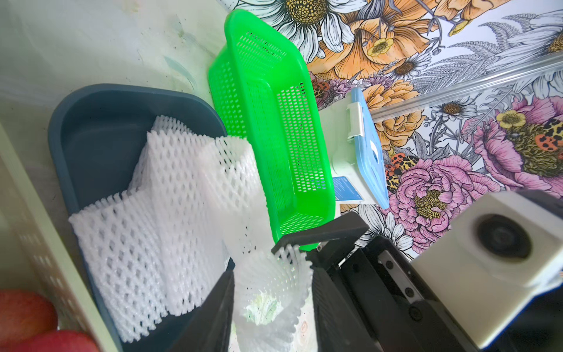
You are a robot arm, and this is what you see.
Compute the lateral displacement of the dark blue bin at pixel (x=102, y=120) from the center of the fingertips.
177 mm left

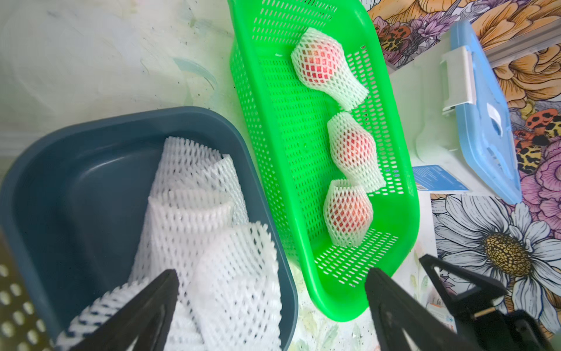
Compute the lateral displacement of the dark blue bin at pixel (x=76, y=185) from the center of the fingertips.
172 mm left

